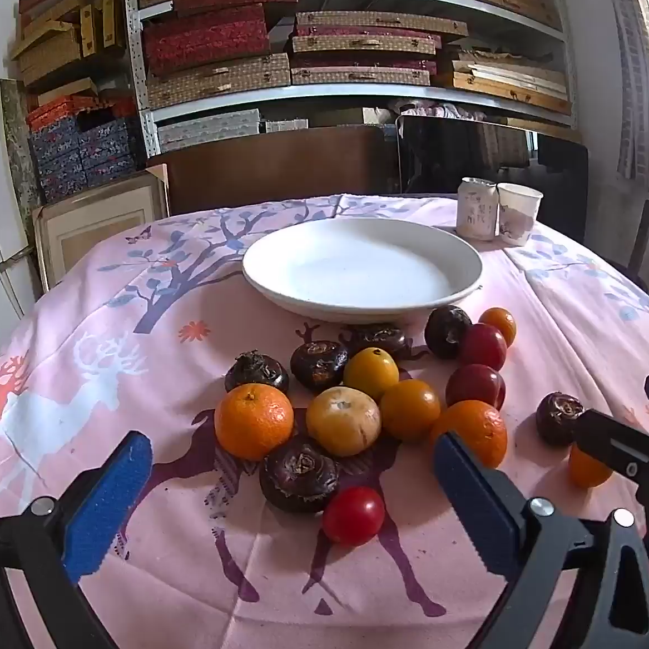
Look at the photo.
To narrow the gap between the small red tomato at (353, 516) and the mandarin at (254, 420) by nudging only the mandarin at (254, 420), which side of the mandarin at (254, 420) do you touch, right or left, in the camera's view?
left
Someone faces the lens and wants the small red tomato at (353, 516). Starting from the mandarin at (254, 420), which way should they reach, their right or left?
left
